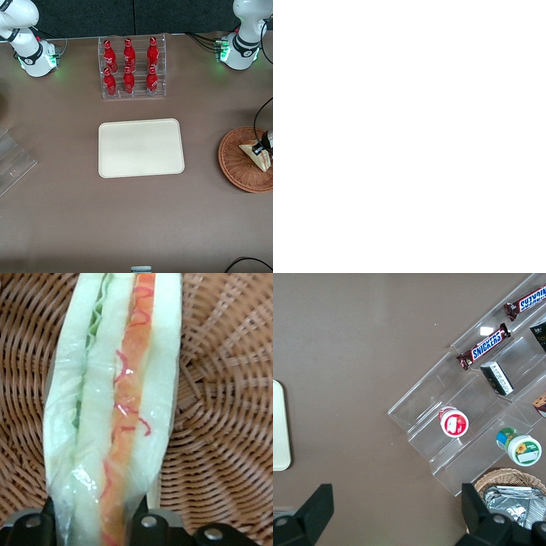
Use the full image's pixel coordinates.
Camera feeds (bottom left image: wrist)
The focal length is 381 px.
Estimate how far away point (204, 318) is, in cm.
21.2
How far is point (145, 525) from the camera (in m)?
0.115
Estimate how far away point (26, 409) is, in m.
0.237
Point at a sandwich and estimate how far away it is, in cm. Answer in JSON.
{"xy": [119, 386], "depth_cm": 14.3}
